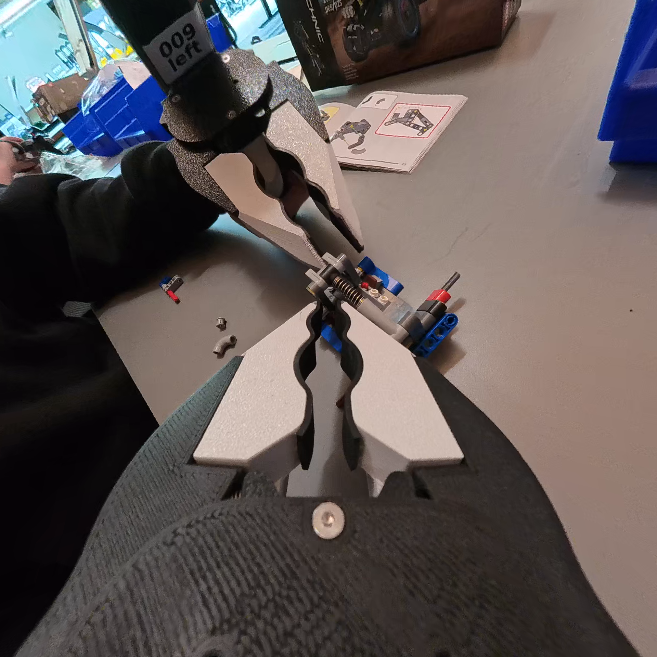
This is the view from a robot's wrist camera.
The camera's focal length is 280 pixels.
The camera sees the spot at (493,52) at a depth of 27.8 centimetres.
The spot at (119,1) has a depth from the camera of 12.8 centimetres.
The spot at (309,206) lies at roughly 28.0 centimetres from the camera.
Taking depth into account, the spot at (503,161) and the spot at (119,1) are 24.2 centimetres apart.
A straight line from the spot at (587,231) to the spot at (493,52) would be 25.6 centimetres long.
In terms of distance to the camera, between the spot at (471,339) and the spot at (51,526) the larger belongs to the spot at (51,526).
